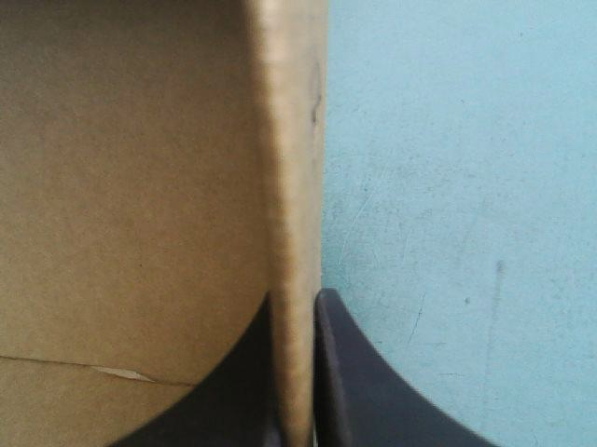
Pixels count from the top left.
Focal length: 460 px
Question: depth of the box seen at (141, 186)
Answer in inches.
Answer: 7.7 inches.

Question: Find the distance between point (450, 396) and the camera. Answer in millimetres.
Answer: 334 millimetres.

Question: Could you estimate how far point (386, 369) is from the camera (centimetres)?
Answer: 8.3 centimetres.

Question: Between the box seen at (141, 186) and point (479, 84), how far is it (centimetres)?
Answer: 32.5 centimetres.

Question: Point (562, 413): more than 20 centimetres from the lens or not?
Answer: Yes.

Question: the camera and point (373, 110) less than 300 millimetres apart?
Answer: No.

